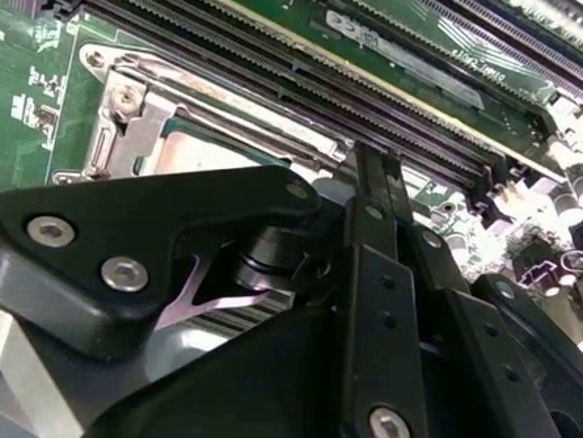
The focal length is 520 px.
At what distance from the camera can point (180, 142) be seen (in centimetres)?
16.7

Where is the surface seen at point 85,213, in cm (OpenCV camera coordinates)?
(-3.1, -0.1, 8.0)

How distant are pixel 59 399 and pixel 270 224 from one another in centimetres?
5.0

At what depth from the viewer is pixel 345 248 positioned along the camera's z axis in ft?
0.33

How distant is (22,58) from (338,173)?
4.05 inches

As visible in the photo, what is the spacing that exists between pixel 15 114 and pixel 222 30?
0.08 metres

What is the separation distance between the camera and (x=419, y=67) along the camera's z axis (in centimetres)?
13.0

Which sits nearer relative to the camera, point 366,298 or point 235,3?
point 366,298

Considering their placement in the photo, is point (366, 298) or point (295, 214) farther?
point (295, 214)

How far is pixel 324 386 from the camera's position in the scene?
0.236 feet

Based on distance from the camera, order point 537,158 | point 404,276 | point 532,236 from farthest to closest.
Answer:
1. point 532,236
2. point 537,158
3. point 404,276

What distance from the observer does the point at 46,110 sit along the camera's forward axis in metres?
0.17

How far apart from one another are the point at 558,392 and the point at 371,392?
0.05 metres

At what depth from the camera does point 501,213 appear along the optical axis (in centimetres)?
16.1

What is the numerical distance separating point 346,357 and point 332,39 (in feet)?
0.25

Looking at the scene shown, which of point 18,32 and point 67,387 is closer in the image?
point 67,387

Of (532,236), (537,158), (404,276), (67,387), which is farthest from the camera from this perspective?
(532,236)

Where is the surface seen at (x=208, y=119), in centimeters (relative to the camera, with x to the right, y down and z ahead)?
(-2.6, -3.1, 16.4)

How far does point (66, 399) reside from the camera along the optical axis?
0.220 ft

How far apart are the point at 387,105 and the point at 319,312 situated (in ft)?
0.28

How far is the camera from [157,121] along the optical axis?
16.3 centimetres

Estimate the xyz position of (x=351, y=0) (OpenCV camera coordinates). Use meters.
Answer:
(0.016, -0.059, 0.137)

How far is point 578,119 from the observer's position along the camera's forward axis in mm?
151
